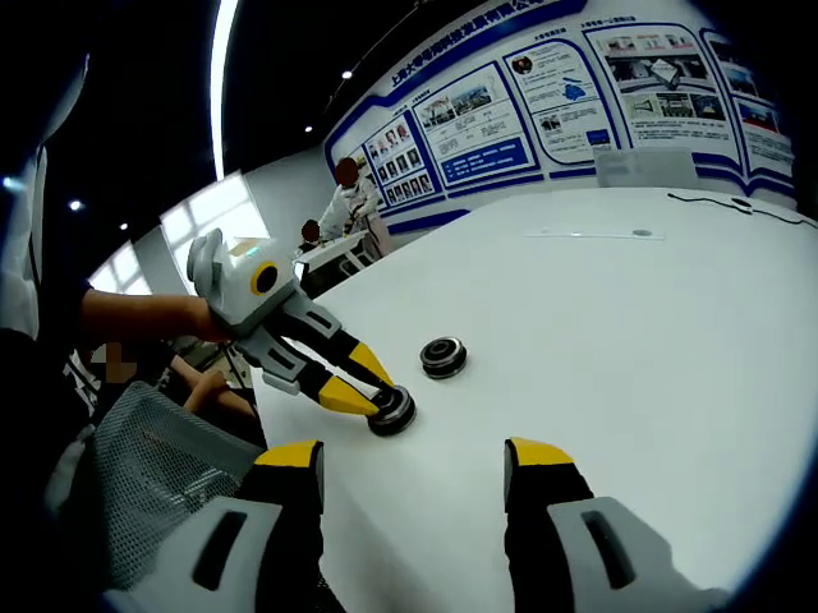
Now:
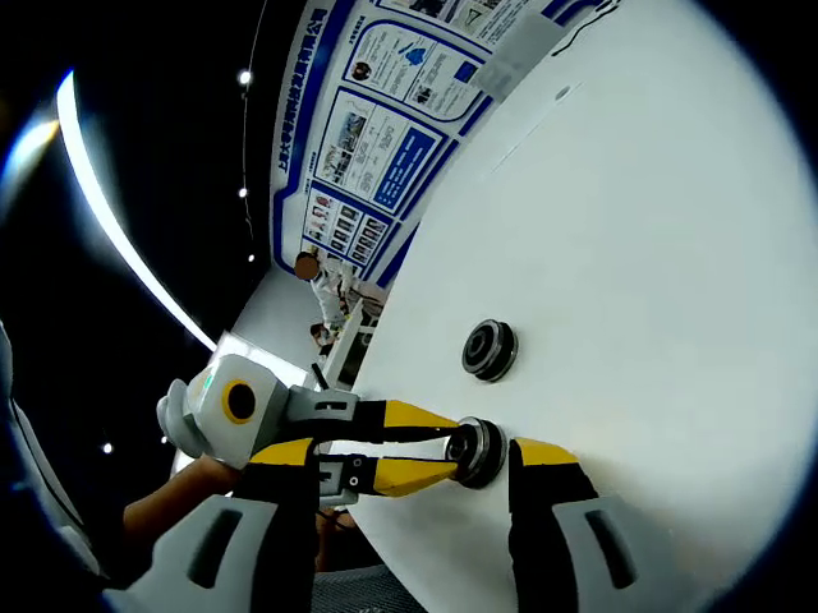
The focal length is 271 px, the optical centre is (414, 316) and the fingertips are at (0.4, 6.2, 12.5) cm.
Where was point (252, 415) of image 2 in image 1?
[265, 293]
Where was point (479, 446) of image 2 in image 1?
[399, 408]
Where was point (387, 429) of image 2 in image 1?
[348, 360]
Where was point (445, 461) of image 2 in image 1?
[372, 403]
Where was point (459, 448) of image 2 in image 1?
[384, 400]
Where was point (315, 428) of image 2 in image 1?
[297, 326]
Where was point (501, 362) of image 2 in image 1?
[446, 370]
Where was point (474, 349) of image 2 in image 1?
[435, 350]
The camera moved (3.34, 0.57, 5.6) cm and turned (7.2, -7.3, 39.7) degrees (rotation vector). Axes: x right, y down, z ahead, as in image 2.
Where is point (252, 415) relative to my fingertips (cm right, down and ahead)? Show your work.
Match in image 1: (265, 293)
Lens distortion: too large to triangulate
Estimated depth ≈ 13.9 cm
Right of the camera ≈ -10.1 cm
Down from the camera ≈ 6.2 cm
Offset = (right, down, depth) - fingertips = (-10.1, 6.2, 13.9) - (0.4, 6.2, 12.5) = (-10.5, 0.0, 1.4) cm
Between the fingers? no
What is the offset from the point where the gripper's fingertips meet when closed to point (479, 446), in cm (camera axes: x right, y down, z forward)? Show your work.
Match in image 1: (399, 408)
Lens distortion: too large to triangulate
Estimated depth ≈ 13.4 cm
Right of the camera ≈ 3.6 cm
Down from the camera ≈ 7.2 cm
Offset = (right, down, depth) - fingertips = (3.6, 7.2, 13.4) - (0.4, 6.2, 12.5) = (3.2, 1.0, 0.9) cm
Between the fingers? maybe
